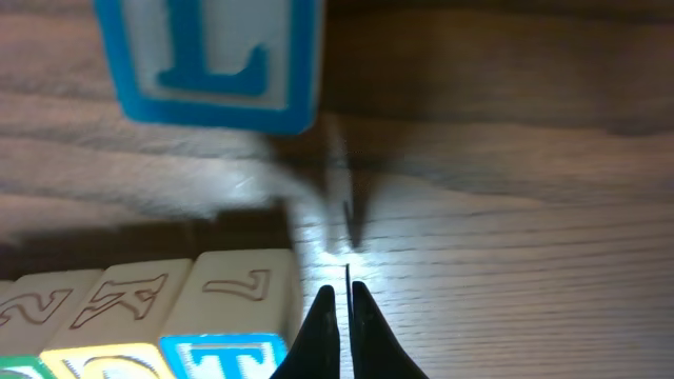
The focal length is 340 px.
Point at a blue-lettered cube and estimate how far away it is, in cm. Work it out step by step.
Location: (214, 59)
Edges: (111, 66), (319, 66)
Size in pixels = 319 − 111 = 208 px
Physical size ≈ 3.1 cm
Depth = focal length × physical size ÷ size in pixels = 340 × 3.1 ÷ 208 = 5.1 cm
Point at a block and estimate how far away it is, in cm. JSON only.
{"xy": [101, 346], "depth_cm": 8.2}
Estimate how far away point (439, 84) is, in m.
0.08
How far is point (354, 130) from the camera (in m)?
0.09
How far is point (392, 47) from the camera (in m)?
0.08
